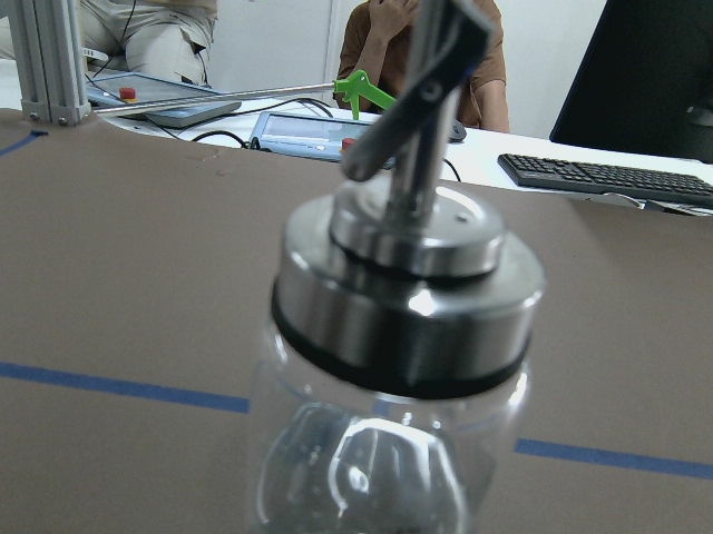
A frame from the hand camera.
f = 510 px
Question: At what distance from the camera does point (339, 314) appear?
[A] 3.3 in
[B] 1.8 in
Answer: A

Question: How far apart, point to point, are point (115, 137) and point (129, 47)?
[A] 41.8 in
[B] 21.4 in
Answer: A

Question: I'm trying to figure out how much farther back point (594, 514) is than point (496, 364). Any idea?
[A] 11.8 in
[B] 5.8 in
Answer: B

